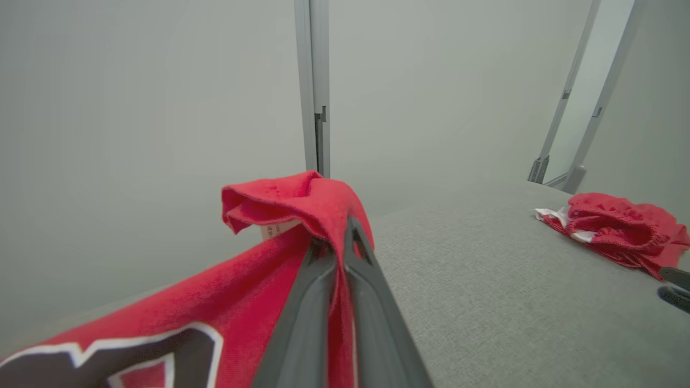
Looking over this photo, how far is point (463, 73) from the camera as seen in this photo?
2.281 ft

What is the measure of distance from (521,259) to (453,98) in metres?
0.497

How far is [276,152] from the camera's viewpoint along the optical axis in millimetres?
525

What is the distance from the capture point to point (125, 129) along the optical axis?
38.3cm

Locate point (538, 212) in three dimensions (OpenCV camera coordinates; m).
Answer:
(0.359, 0.047, 0.477)

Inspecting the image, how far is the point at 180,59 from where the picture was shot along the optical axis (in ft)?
1.261

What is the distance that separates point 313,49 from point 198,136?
0.256m

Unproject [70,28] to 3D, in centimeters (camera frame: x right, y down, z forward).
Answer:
(-33.8, -19.7, 30.8)

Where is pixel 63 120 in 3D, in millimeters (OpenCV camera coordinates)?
(-376, -89, 340)

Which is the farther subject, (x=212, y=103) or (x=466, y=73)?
(x=466, y=73)

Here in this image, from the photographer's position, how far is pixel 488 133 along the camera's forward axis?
0.864 metres

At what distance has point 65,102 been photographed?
13.14 inches

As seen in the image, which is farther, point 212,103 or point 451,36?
point 451,36

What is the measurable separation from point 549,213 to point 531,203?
6.9 cm

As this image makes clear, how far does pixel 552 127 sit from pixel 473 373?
1.198 metres

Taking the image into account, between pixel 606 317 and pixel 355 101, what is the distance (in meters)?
0.513

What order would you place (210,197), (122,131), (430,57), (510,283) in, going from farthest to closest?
(430,57) → (210,197) → (122,131) → (510,283)

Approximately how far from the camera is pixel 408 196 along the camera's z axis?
78.9 cm

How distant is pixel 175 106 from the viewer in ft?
1.331

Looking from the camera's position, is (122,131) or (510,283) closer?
(510,283)

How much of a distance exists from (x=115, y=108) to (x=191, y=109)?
3.86 inches

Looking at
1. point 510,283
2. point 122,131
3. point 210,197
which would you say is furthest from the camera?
point 210,197

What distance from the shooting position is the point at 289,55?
463 mm
